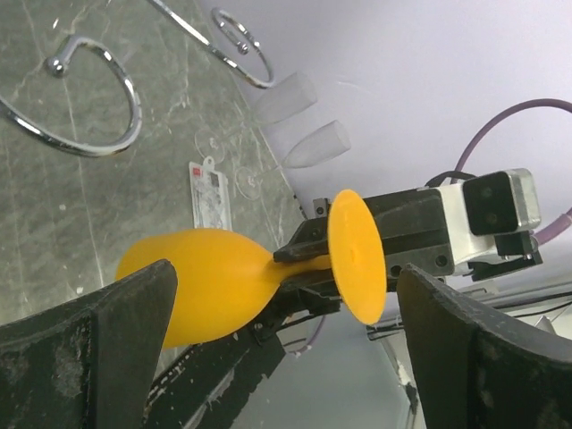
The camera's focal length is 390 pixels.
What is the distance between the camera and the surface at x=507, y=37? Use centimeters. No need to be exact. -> 65 cm
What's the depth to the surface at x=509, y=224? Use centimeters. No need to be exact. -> 25 cm
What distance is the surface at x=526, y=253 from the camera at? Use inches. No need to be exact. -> 10 in
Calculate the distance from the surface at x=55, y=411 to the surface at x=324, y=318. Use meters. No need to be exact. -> 0.72 m
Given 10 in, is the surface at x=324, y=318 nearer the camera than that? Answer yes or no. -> No
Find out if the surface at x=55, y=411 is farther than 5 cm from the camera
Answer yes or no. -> Yes
